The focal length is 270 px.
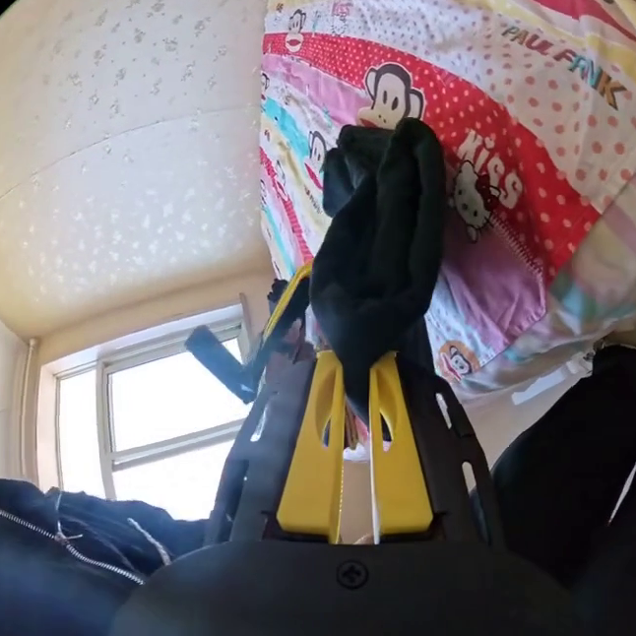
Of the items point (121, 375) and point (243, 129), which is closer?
point (243, 129)

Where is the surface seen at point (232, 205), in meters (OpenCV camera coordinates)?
(-0.506, -0.667, 1.543)

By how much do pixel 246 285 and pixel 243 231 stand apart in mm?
394

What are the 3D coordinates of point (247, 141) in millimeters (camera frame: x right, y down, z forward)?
(-372, -899, 1248)

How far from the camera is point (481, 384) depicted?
11.20 inches

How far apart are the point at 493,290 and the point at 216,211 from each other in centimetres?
164.7

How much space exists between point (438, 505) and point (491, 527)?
15 millimetres

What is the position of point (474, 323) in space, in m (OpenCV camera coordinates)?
(0.157, 0.002, 0.250)

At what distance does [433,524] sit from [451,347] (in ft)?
0.891

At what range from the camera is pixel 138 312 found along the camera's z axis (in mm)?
1812

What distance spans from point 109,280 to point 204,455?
132.4 centimetres

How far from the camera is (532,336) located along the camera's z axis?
199mm

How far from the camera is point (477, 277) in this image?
0.233 metres

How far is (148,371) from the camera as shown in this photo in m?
1.793

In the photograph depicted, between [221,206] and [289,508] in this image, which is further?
[221,206]

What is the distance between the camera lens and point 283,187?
103.7 cm

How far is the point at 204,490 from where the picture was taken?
1.345m

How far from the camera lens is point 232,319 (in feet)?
6.466

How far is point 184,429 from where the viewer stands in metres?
1.580

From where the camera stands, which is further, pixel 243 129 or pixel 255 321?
pixel 255 321

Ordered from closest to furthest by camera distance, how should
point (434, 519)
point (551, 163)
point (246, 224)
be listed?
point (434, 519) → point (551, 163) → point (246, 224)

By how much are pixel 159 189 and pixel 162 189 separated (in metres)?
0.016

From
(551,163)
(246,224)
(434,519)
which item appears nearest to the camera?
(434,519)
